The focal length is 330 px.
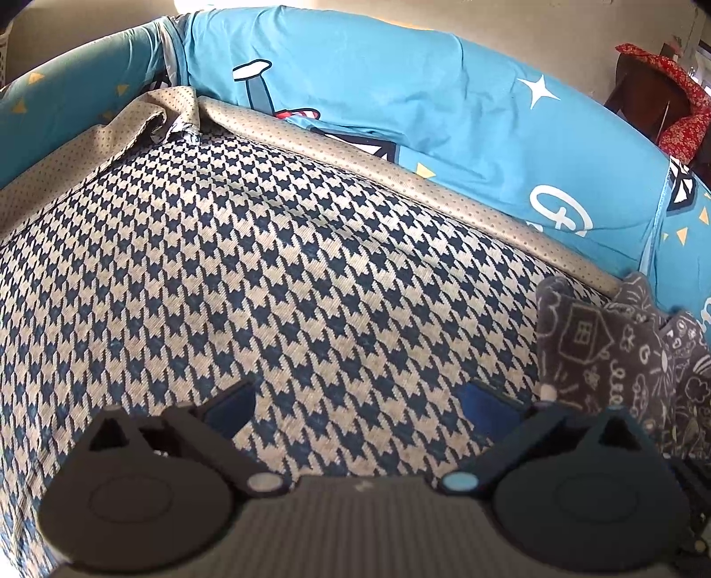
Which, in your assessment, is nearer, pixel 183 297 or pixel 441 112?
pixel 183 297

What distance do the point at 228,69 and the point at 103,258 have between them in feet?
0.99

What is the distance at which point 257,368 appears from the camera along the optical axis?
20.0 cm

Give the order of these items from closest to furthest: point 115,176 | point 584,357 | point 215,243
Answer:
point 584,357
point 215,243
point 115,176

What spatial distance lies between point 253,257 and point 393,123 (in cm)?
20.5

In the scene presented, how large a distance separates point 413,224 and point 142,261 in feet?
0.78

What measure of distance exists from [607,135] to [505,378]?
0.28 meters

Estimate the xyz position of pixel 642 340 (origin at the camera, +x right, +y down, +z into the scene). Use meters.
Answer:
(0.202, 0.026, 0.174)

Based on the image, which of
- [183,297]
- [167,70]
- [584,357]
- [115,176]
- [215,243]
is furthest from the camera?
[167,70]

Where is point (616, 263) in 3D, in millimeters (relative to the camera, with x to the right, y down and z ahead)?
(288, -48, 293)

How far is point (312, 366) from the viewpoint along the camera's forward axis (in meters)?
0.21

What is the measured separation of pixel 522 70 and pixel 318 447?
1.264ft

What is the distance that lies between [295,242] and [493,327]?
0.17 meters

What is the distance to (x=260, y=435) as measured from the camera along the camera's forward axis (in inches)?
6.91

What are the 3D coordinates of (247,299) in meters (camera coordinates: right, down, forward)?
(-0.082, -0.004, 0.227)

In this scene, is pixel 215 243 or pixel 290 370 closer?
pixel 290 370

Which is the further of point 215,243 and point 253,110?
point 253,110

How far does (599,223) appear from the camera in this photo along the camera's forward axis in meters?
0.28

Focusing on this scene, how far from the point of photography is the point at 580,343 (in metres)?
0.18

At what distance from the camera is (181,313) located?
209 mm

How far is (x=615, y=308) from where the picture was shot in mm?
217

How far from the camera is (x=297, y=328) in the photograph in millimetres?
221

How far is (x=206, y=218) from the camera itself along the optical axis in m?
0.26
